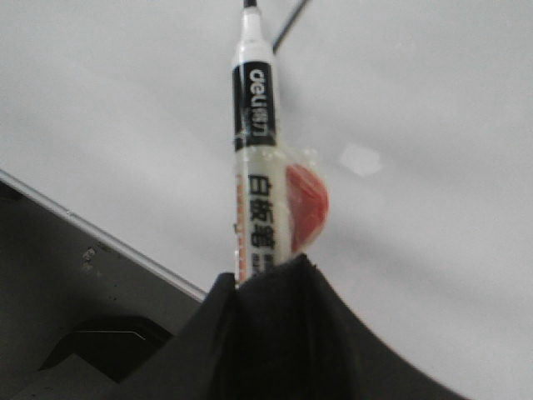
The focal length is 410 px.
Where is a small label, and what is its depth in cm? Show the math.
Pixel: (252, 77)
Opposite edges: (234, 106), (273, 105)
Apparent span = √((273 - 234)² + (106 - 105)²) = 39 px
Physical span ≈ 1.2 cm
Depth = focal length × physical span / apparent span = 410 × 1.2 / 39 = 12.6 cm
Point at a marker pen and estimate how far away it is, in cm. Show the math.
Pixel: (263, 214)
Opposite edges: (234, 141), (278, 140)
Apparent span = √((278 - 234)² + (141 - 140)²) = 44 px
Physical span ≈ 1.3 cm
Depth = focal length × physical span / apparent span = 410 × 1.3 / 44 = 12.1 cm
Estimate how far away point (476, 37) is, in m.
0.175
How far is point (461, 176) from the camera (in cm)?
20.3
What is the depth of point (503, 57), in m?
0.174
